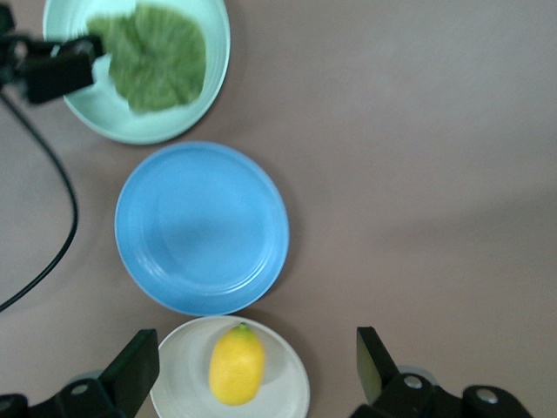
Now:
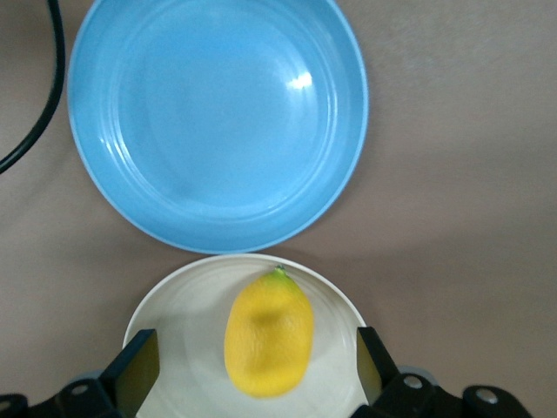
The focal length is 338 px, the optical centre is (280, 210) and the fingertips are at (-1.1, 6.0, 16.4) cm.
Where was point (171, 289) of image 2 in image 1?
[175, 338]
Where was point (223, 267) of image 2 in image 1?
[207, 324]
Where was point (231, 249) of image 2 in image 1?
[211, 313]
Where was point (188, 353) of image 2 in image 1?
[190, 377]
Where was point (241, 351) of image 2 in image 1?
[217, 377]
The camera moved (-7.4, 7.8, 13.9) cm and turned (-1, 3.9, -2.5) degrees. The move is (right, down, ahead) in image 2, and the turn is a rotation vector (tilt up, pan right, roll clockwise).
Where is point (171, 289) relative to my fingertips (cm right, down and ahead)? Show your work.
Match in image 1: (175, 338)
Lens distortion: small
Corrected for the turn = (175, 338) rotated by (1, -3.9, 2.5) degrees = (144, 329)
Disparity in y = 329 − 289 = 40 px
Pixels from centre = 329 − 210 = 119 px
Depth = (focal length × move down − pixels from centre × move ahead) / disparity = (338 × 7.8 − 119 × 13.9) / 40 = (2636.4 − 1654.1) / 40 = 982.3 / 40 = 24.6 cm
Right of the camera = (x − centre x) × depth / focal length = (171 − 280) × 24.6 / 338 = -7.9 cm
Down from the camera = (y − centre y) × depth / focal length = (289 − 210) × 24.6 / 338 = 5.7 cm
Offset = (right, down, depth) − fingertips = (-7.9, 5.7, 24.6) − (-1.1, 6.0, 16.4) = (-6.8, -0.3, 8.2) cm
Between the fingers? no
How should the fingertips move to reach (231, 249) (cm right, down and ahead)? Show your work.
Match in image 1: (211, 313)
Lens distortion: small
Corrected for the turn = (211, 313) rotated by (1, -3.9, 2.5) degrees = (183, 305)
Disparity in y = 305 − 249 = 56 px
Pixels from centre = 305 − 210 = 95 px
Depth = (focal length × move down − pixels from centre × move ahead) / disparity = (338 × 7.8 − 95 × 13.9) / 56 = (2636.4 − 1320.5) / 56 = 1315.9 / 56 = 23.5 cm
Right of the camera = (x − centre x) × depth / focal length = (231 − 280) × 23.5 / 338 = -3.4 cm
Down from the camera = (y − centre y) × depth / focal length = (249 − 210) × 23.5 / 338 = 2.7 cm
Offset = (right, down, depth) − fingertips = (-3.4, 2.7, 23.5) − (-1.1, 6.0, 16.4) = (-2.3, -3.3, 7.1) cm
Between the fingers? no
